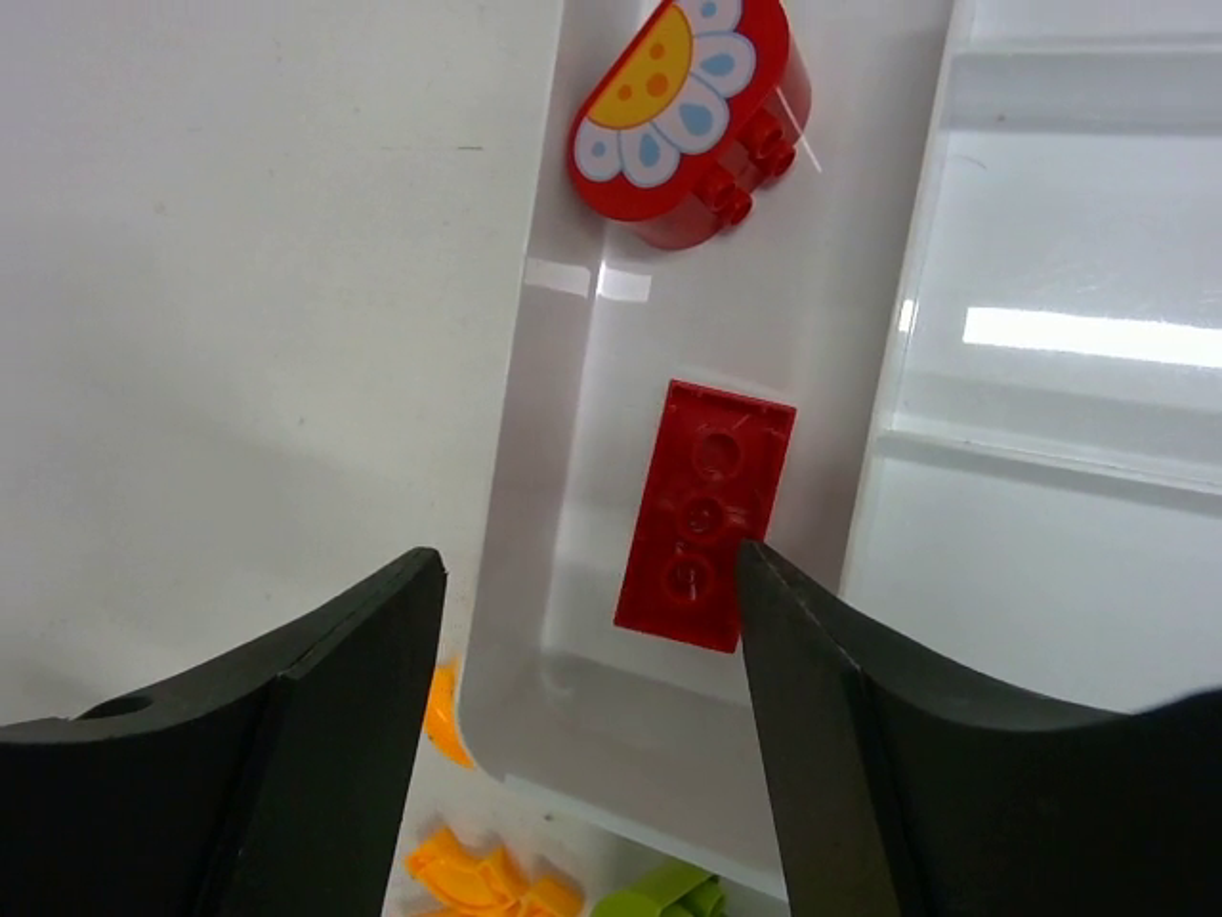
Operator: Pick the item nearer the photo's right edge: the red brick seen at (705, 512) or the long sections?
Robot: the long sections
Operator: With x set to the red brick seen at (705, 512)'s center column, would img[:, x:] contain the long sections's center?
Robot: yes
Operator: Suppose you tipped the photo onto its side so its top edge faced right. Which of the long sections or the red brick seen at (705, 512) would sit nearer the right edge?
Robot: the long sections
